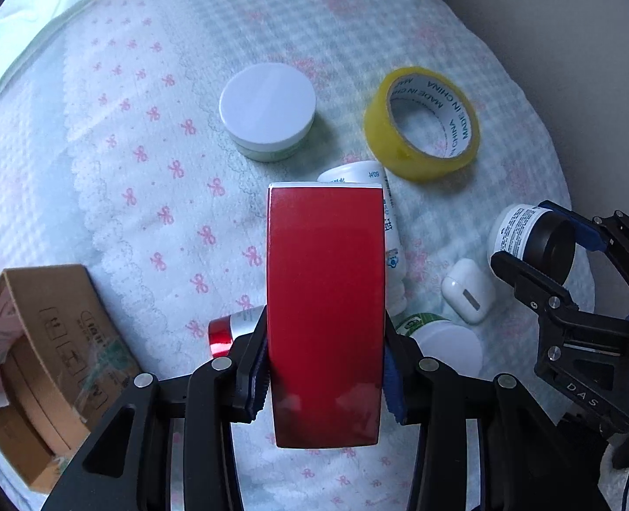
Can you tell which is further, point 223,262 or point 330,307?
point 223,262

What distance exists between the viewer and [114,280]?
185mm

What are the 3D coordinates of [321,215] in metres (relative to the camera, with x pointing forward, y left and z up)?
(0.092, -0.002, 0.014)

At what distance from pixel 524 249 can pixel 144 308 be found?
0.955ft

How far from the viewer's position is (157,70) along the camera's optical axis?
7.32 inches

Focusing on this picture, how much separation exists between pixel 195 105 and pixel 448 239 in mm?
258

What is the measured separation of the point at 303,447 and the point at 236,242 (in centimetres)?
15.3

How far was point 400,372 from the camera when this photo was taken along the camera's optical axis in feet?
0.250

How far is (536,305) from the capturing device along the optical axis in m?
0.120

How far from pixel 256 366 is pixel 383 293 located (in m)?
0.050

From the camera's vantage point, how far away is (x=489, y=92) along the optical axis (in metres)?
0.231

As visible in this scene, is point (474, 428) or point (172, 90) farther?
point (474, 428)

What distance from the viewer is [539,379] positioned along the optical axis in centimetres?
24.0

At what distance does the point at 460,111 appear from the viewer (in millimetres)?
199

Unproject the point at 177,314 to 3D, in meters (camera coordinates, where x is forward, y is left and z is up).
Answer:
(0.197, 0.112, -0.048)

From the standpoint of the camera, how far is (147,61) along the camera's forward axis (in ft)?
0.602

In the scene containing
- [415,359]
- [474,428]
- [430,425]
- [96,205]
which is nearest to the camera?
[430,425]

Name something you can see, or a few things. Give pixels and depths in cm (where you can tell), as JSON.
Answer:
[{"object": "white earbud case", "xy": [468, 291], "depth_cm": 21.9}, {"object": "red-capped silver tube", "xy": [234, 330]}, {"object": "red box", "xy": [326, 310], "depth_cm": 9.2}, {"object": "open cardboard box", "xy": [50, 341]}, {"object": "green-labelled white-lidded jar", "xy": [449, 343], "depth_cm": 17.5}]
